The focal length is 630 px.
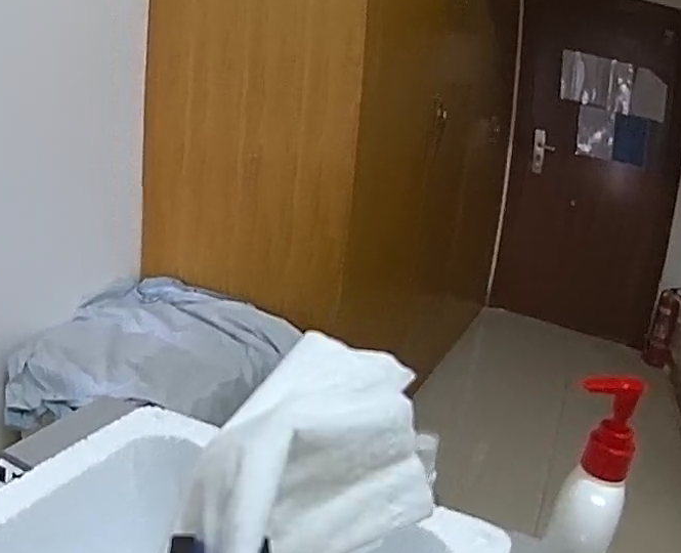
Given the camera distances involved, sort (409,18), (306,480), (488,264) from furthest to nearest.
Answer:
(488,264) → (409,18) → (306,480)

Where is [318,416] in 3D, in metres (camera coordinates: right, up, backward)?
(-0.004, -0.028, -0.125)

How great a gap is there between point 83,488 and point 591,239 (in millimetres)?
3726

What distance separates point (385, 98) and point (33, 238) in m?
0.888

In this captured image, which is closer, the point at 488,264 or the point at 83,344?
the point at 83,344

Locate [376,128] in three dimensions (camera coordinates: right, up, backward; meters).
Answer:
(0.093, 0.354, -1.479)

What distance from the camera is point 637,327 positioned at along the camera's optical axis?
11.579ft

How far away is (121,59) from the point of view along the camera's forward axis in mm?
1444

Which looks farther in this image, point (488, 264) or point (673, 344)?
point (488, 264)

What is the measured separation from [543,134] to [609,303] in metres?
1.059

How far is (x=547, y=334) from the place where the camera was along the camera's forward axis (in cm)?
350.1

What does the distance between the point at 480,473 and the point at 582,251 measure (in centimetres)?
205.4

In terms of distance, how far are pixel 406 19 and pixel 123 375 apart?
113.0cm

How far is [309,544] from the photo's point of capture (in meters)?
0.115

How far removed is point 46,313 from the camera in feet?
4.462

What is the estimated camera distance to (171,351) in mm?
1307

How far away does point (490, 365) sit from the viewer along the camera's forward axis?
2.930 meters

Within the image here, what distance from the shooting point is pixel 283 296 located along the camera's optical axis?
152.0 cm

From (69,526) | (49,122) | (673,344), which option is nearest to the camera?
(69,526)

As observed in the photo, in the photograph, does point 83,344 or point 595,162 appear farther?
point 595,162

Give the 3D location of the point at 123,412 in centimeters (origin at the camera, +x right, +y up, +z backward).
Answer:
(-21.7, -13.4, -59.3)

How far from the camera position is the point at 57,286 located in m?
1.381

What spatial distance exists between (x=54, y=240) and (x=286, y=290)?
1.843 feet
